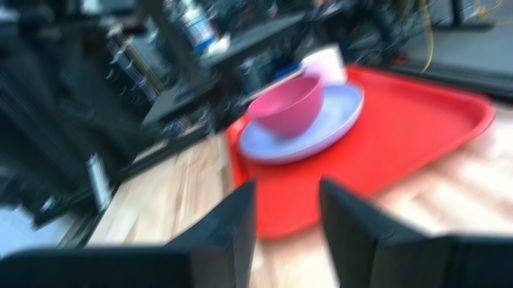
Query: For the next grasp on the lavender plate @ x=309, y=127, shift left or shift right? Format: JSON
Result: {"estimate": "right"}
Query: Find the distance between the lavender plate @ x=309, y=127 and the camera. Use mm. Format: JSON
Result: {"estimate_mm": 476}
